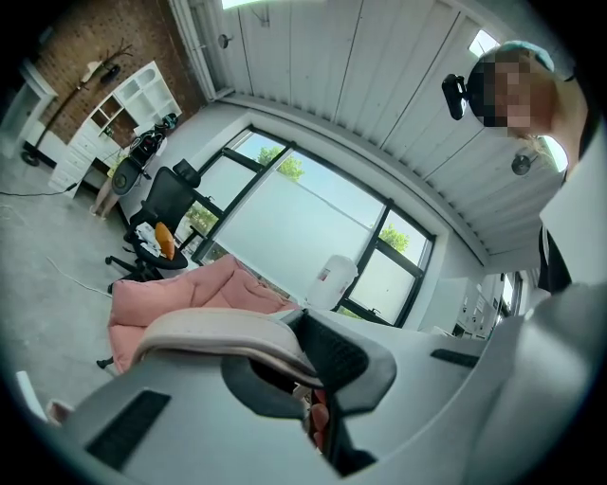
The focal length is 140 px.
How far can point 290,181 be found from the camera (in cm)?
200.2

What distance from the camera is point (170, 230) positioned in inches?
47.91

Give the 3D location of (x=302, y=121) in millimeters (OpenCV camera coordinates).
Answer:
(-5, -1775, 1756)

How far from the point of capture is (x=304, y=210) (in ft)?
6.260

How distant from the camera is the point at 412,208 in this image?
5.973ft

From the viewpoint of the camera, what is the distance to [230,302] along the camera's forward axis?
803 mm

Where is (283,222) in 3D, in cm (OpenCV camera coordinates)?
(-25.2, -26.2, 185.4)

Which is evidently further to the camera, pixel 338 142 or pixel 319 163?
pixel 319 163

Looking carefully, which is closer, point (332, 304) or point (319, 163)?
point (332, 304)

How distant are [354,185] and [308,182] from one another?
2.302 feet

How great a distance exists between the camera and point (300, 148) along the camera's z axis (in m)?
2.114

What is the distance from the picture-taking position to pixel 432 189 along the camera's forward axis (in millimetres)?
1596

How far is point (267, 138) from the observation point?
220.8 centimetres

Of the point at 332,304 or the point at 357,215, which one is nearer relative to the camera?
the point at 332,304

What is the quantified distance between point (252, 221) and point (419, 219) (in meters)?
2.484

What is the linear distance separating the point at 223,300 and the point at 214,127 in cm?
263.9

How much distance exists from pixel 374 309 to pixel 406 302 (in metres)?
0.521

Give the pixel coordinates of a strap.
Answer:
[219,332]
